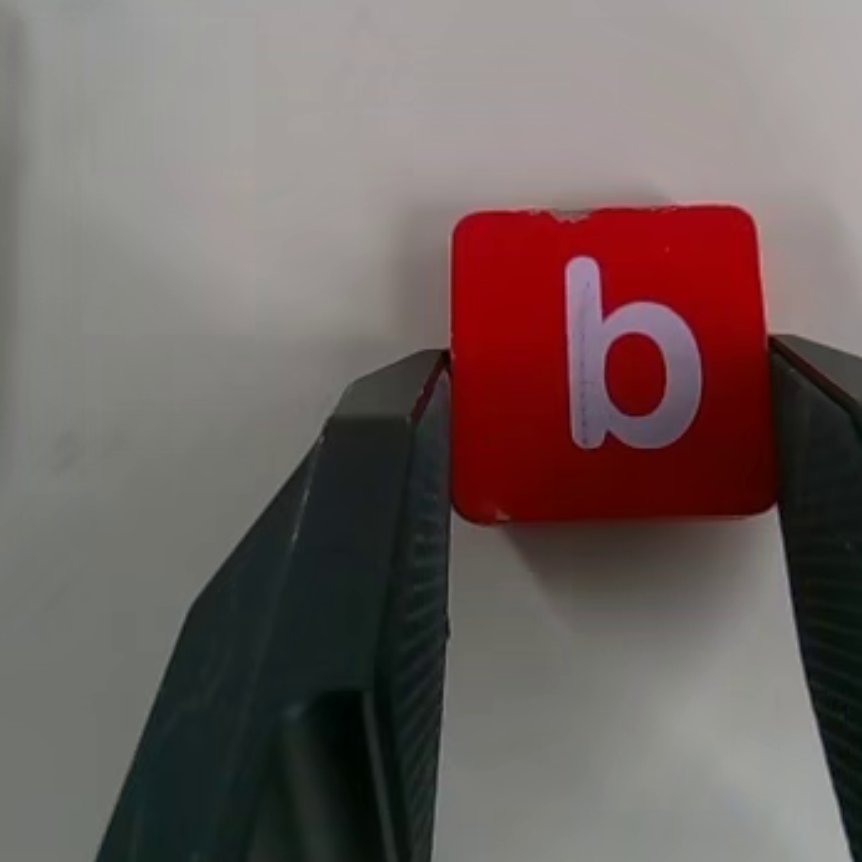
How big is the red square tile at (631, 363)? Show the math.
Physical span: about 3.1 cm
Edges: (455, 369), (767, 359)
Apparent span = sqrt((767 - 455)^2 + (369 - 359)^2) = 312 px
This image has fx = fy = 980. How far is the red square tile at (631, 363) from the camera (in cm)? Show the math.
Distance = focal length * physical span / apparent span = 980 * 3.1 / 312 = 9.7 cm
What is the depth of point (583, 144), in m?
0.119
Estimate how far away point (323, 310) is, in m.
0.113
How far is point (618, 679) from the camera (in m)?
0.103
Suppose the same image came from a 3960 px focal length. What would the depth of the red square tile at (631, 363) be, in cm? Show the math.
Distance = focal length * physical span / apparent span = 3960 * 3.1 / 312 = 39.3 cm
